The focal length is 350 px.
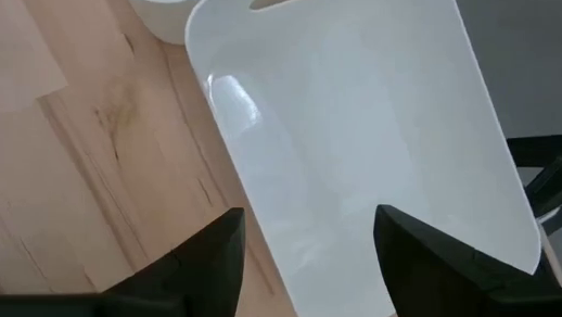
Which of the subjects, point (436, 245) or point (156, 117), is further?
point (156, 117)

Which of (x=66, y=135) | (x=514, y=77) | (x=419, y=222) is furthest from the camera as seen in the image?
(x=514, y=77)

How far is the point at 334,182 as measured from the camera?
257 mm

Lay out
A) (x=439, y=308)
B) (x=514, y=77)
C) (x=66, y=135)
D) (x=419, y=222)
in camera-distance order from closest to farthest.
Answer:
(x=439, y=308) → (x=419, y=222) → (x=66, y=135) → (x=514, y=77)

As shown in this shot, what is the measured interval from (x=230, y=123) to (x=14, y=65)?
13.6 cm

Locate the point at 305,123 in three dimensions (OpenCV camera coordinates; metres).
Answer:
(0.018, -0.025, 0.254)

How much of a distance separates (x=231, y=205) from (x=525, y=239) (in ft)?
0.586

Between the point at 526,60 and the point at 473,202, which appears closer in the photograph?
the point at 473,202

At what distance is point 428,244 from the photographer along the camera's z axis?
7.6cm

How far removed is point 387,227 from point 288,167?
0.158 m

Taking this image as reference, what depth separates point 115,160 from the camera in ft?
0.729

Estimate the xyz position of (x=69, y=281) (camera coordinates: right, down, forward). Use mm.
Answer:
(-131, 76, 212)

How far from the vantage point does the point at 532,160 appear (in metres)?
0.297

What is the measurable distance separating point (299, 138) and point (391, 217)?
0.163m

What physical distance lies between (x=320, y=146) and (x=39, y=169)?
0.602 feet

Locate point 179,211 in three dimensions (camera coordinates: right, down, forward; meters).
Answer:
(-0.067, 0.035, 0.230)

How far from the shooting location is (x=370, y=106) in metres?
0.266

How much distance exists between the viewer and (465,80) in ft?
0.695

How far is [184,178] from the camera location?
232 millimetres

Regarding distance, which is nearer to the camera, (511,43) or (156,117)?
(156,117)

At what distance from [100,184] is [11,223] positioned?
55mm

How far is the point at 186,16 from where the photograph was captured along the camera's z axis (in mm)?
178

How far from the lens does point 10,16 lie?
0.693 feet
